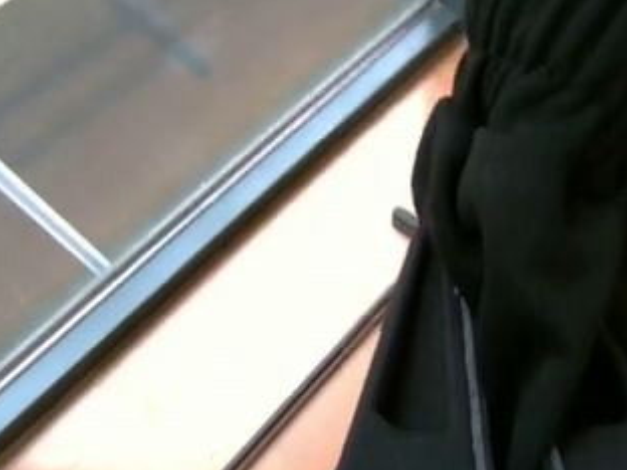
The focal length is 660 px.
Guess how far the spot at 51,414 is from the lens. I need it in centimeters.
Approx. 144.6 cm
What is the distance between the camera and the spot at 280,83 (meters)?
Approx. 1.382 m
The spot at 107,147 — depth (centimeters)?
Approx. 120.8 cm
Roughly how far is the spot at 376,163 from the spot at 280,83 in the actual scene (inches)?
Approx. 14.3 in
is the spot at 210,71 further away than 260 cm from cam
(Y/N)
N
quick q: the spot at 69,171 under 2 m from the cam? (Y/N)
Y
